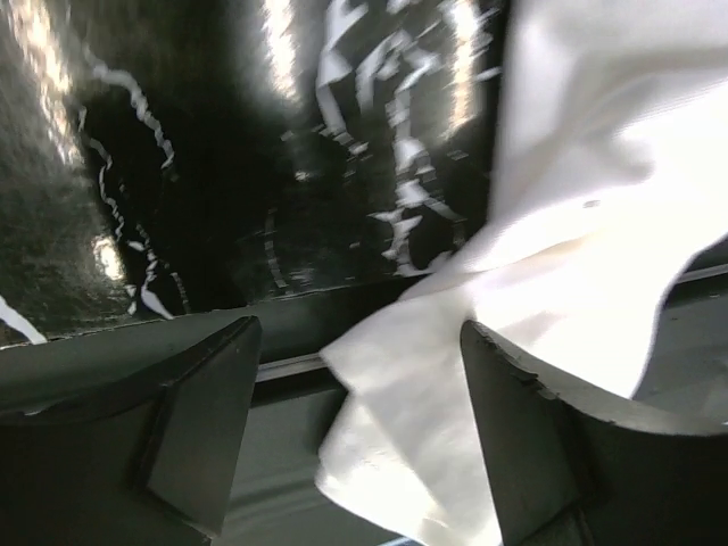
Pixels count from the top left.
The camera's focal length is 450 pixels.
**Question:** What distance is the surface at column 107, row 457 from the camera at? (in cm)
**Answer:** 6.3 cm

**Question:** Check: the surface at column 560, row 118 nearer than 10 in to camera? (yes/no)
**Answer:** Yes

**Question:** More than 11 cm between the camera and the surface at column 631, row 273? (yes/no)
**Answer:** Yes

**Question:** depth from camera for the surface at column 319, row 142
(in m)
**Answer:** 0.120 m

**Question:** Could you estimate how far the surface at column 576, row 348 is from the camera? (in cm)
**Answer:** 16.5 cm

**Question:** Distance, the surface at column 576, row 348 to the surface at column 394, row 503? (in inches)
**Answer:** 3.8 in

